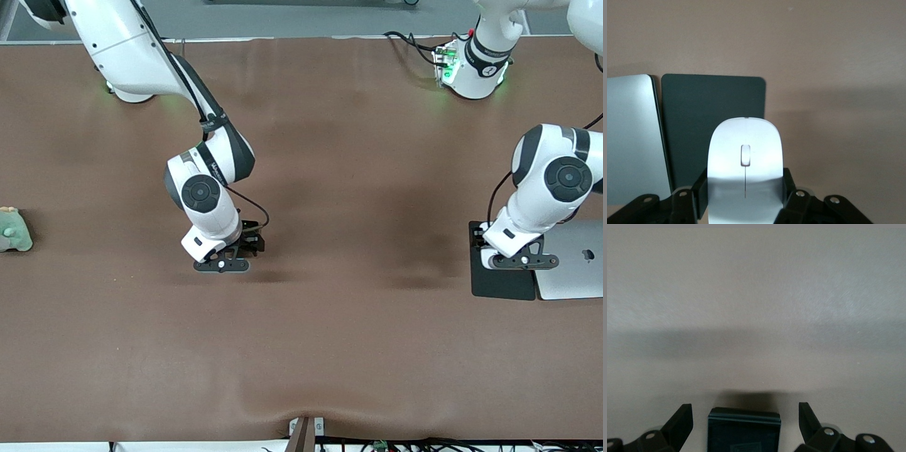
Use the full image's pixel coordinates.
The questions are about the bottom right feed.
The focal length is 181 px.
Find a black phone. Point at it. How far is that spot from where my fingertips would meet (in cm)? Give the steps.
Where the fingertips would meet: pixel (745, 406), depth ≈ 16.4 cm
Black phone: pixel (743, 430), depth ≈ 17.2 cm
Ahead = object depth - fingertip depth = 17.2 - 16.4 = 0.8 cm
Right of the fingertips ≈ -0.3 cm
Down from the fingertips ≈ 2.6 cm
Straight-line distance = √(ahead² + right² + down²) = √(0.8² + (-0.3)² + 2.6²) = 2.7 cm
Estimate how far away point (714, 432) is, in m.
0.172
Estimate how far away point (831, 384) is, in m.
0.183
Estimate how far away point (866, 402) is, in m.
0.184
